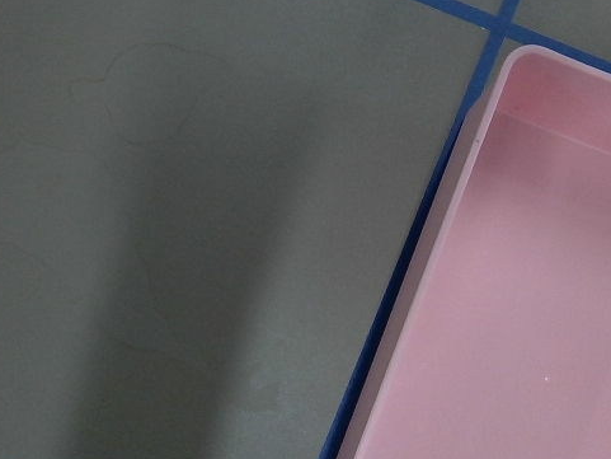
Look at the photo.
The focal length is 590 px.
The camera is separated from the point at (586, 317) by 37.8cm.
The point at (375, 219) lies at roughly 38.2cm from the camera.
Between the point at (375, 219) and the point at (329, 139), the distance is 6.0cm.
